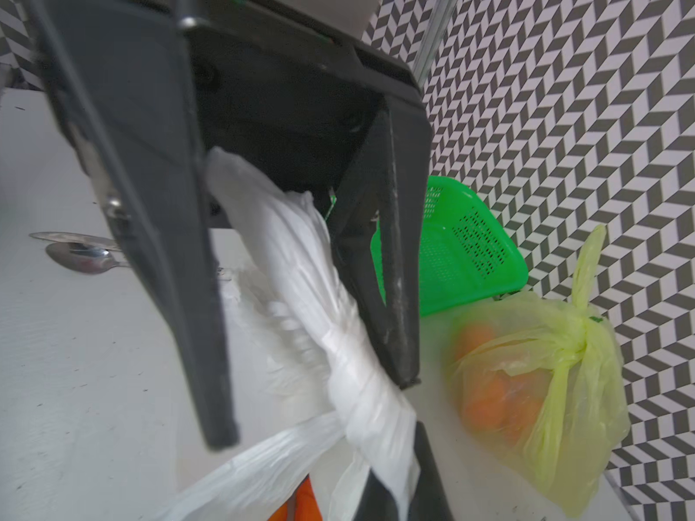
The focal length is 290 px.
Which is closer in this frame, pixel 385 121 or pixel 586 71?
pixel 385 121

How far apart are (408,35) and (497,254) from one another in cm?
53.5

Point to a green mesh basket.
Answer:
[465,253]

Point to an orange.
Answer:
(302, 499)

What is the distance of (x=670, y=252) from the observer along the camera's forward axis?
321 mm

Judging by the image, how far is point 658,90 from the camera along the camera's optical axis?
337 mm

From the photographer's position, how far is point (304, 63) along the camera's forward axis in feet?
0.253

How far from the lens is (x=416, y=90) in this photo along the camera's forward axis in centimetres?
9.7

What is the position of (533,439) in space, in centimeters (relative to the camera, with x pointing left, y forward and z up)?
(-19.6, 27.8, -17.6)

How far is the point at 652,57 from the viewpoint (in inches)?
13.44

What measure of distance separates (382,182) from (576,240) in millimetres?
493

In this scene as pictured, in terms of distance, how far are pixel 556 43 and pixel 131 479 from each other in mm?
765

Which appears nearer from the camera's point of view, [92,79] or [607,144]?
[92,79]

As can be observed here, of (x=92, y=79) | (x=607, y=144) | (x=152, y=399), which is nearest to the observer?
(x=92, y=79)

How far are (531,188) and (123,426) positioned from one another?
2.100ft

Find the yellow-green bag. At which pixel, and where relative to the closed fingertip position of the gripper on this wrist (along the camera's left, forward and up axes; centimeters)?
(569,406), offset (-21.9, 18.1, -8.9)

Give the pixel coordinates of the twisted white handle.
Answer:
(366, 392)

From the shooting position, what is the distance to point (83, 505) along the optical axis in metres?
0.272

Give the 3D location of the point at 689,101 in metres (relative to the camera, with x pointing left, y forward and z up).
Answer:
(-0.418, 0.311, 0.184)

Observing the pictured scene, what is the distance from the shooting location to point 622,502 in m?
0.371

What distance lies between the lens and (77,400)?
315 mm
